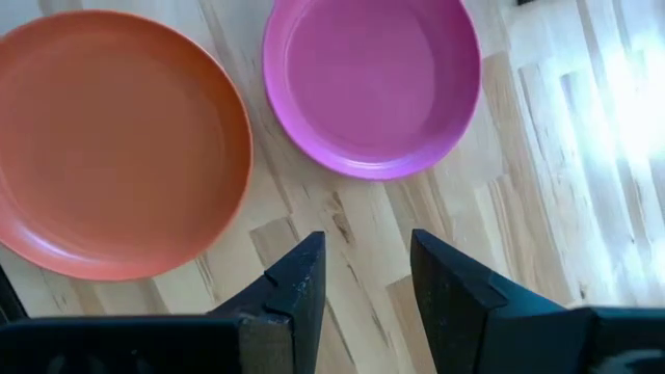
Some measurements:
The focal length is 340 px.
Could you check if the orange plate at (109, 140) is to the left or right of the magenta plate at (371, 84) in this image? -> left
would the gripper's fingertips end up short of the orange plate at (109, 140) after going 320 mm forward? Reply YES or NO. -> NO
